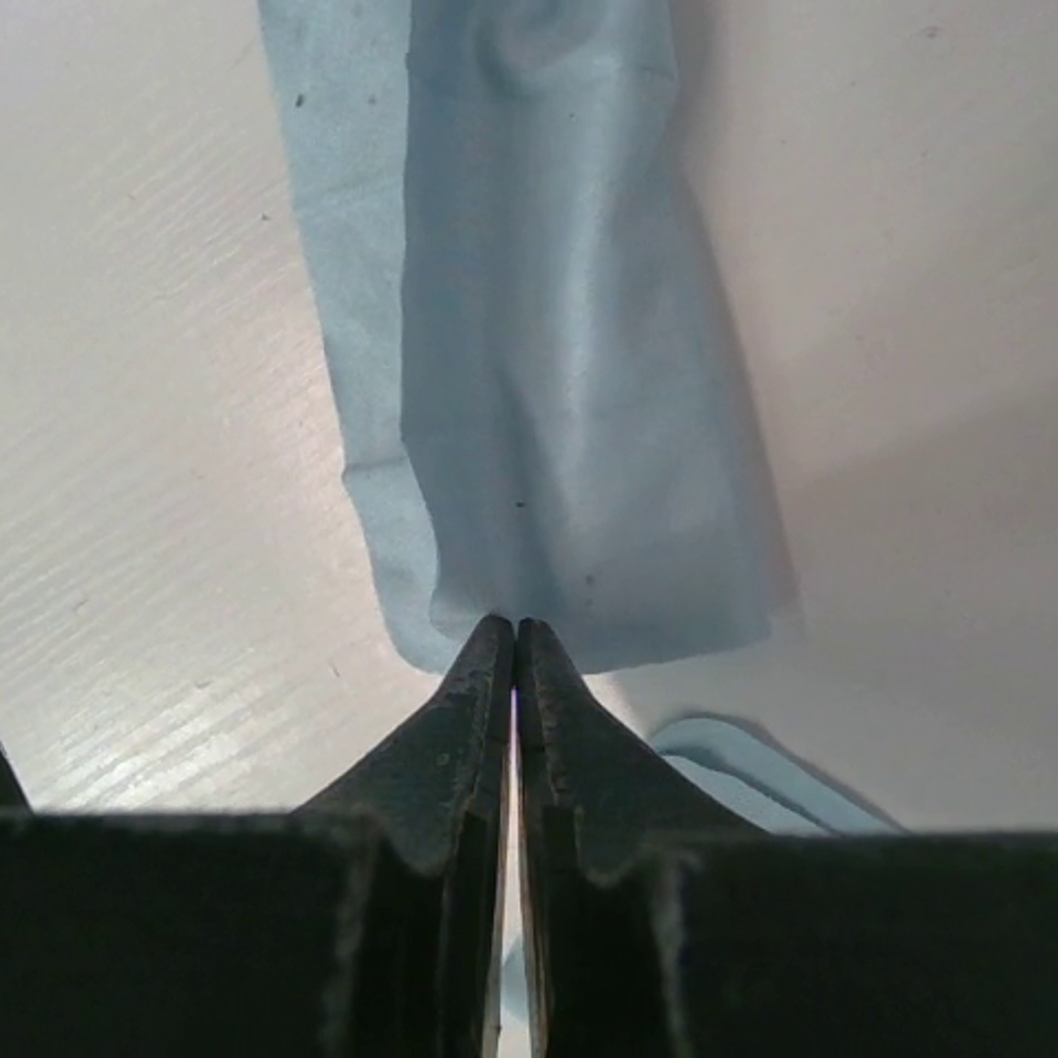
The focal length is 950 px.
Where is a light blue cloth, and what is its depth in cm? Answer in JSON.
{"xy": [552, 474], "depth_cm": 15.7}
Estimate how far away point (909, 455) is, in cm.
14.3
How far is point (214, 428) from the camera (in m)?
0.186
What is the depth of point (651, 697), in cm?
16.1
